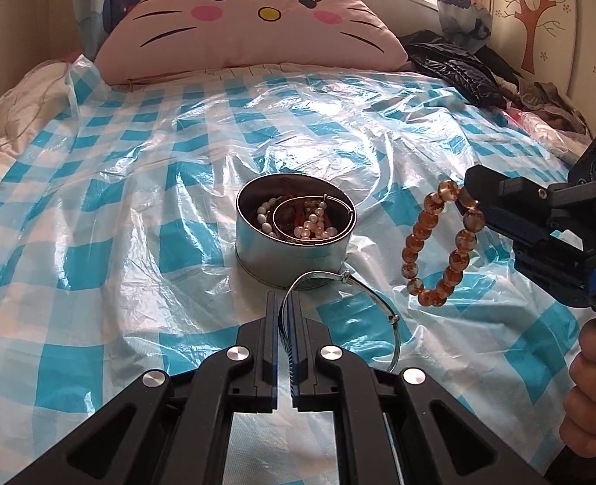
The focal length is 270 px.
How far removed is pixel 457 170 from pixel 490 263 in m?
0.152

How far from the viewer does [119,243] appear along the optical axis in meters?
0.204

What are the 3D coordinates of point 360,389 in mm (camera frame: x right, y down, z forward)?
(18, 40, 65)

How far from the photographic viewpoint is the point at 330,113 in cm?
47.5

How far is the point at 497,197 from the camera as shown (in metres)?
0.101

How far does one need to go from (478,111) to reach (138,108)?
1.005 metres

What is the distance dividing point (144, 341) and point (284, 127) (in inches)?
15.02

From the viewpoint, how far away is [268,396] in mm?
66

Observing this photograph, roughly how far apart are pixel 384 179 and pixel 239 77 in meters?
0.613

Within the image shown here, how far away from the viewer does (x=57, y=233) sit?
19.8cm

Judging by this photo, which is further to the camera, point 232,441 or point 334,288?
point 334,288

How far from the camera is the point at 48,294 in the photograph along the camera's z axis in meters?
0.153

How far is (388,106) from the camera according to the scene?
57.3cm

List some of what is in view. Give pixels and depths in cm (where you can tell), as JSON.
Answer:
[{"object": "bead bracelet", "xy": [433, 249]}, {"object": "thin silver bangle", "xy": [374, 296]}, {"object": "pink cat-face pillow", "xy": [249, 20], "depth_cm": 61.5}, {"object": "round metal tin", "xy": [295, 249], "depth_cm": 18.1}, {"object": "blue-and-white checked plastic sheet", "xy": [104, 218], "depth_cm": 23.0}]

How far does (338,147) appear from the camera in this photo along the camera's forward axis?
360mm

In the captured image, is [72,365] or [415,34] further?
[415,34]

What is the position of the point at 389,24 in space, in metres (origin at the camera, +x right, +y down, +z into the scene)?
(0.450, -0.985, 0.891)

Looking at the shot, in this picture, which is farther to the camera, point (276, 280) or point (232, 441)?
point (276, 280)
